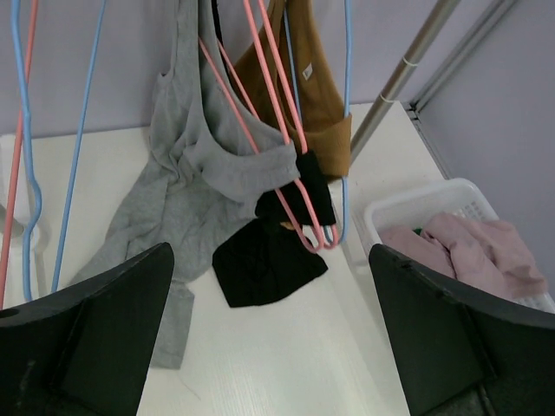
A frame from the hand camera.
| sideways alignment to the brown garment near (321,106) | 4cm right |
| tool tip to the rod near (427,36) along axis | 31cm |
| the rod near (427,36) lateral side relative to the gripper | Right |
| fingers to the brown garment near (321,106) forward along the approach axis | 21cm |
